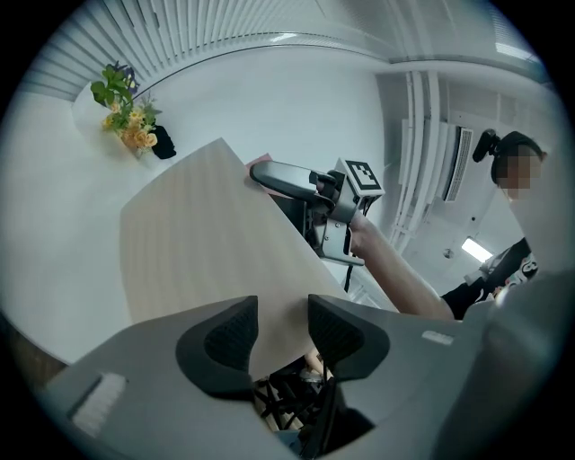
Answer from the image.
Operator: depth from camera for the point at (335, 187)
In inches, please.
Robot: 6.9
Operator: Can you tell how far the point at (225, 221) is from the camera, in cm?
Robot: 12.4
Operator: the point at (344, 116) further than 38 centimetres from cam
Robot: yes
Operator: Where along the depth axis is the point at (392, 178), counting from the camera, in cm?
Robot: 171.8
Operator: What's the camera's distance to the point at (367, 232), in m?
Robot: 0.186
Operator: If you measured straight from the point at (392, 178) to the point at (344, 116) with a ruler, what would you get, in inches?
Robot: 56.2
